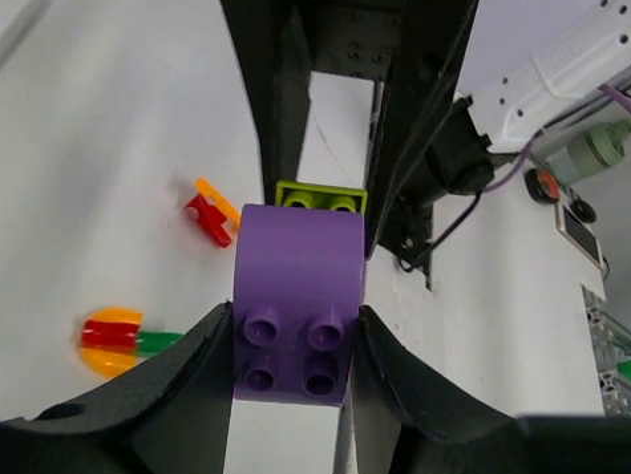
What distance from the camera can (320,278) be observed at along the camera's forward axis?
0.127 meters

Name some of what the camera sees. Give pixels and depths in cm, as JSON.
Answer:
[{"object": "purple brick", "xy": [296, 316], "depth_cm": 12.9}]

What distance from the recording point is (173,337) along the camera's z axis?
1.157 feet

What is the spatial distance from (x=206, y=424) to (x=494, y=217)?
2.545 feet

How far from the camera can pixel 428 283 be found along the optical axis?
63.1 cm

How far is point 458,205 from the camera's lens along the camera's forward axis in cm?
75.5

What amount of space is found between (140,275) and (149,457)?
1.111 feet

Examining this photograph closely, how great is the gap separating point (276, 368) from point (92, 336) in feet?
0.779

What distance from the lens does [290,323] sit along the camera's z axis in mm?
130

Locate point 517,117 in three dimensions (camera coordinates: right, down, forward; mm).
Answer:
(188, -111, 487)

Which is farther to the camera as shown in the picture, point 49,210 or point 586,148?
point 586,148

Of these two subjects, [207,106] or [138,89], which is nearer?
[138,89]

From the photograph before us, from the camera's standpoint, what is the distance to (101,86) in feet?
1.416

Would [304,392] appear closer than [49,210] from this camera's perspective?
Yes

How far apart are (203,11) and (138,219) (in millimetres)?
271

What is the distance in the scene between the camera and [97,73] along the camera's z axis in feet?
1.425

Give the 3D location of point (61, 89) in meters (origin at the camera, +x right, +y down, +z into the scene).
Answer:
(-0.198, -0.115, 0.406)

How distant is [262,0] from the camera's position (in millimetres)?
157
